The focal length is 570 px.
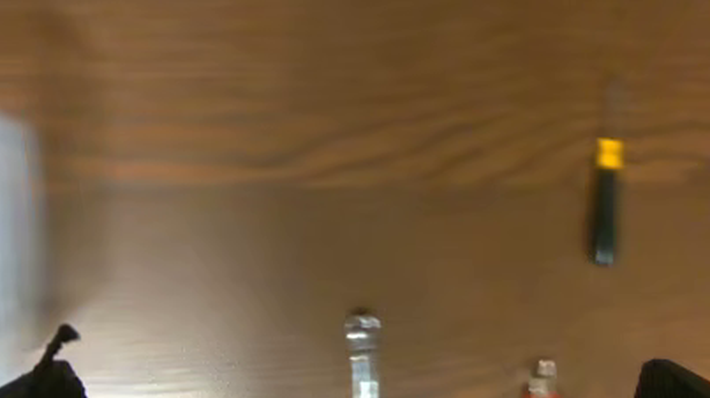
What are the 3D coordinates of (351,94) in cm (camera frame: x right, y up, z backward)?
(-0.3, 7.8, -42.4)

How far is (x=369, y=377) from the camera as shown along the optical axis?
434mm

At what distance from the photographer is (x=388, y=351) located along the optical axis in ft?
1.432

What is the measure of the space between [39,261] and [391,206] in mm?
251

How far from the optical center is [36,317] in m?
0.391

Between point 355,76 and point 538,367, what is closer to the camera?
point 355,76

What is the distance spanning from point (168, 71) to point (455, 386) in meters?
0.320

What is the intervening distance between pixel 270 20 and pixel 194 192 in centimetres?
13.6

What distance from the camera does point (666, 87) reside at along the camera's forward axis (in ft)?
1.537

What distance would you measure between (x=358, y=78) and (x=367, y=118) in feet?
0.100

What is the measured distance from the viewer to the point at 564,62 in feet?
1.484

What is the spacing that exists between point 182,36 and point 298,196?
0.459 feet

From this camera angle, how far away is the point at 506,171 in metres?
0.447

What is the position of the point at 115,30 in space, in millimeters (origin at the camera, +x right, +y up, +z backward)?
(-166, 117, -395)

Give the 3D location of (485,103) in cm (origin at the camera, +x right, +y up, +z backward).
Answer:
(10.1, 7.4, -44.2)

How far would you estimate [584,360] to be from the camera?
46.4cm

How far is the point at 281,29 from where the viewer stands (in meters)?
0.414

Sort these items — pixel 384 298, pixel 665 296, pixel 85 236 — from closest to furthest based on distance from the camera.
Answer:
1. pixel 85 236
2. pixel 384 298
3. pixel 665 296

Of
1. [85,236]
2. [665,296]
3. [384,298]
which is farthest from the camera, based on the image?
[665,296]

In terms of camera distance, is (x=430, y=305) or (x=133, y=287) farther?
(x=430, y=305)

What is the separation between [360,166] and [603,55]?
0.218m

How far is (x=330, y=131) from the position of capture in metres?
0.423
